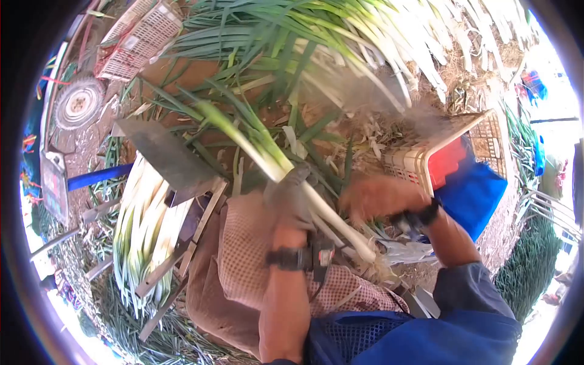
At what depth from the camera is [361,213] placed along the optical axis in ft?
0.97

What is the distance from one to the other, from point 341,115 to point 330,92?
10.8 cm

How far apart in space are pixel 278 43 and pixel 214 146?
1.501ft

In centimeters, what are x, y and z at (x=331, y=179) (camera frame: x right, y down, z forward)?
(9.6, -2.0, 67.2)

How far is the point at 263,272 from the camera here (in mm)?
269

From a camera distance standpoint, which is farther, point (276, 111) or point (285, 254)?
point (276, 111)

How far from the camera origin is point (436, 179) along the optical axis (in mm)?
542

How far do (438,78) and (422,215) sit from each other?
0.42 m

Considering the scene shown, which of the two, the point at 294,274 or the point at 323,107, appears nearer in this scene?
the point at 294,274

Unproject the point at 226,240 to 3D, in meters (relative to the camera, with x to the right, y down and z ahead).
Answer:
(-0.137, 0.097, 0.299)

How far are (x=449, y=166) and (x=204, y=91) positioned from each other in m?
1.00

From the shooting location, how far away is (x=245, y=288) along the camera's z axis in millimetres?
255

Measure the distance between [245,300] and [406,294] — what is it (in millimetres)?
535

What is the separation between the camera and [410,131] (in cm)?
64.6

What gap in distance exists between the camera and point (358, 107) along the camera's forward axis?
56.9 cm

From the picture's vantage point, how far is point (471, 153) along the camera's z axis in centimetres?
55.1

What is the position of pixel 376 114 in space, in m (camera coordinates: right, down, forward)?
(0.258, -0.254, 0.595)

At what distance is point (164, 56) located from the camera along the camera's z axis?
549 mm

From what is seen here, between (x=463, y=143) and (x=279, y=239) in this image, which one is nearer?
(x=279, y=239)

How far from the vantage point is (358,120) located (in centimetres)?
59.6

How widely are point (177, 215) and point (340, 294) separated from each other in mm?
409
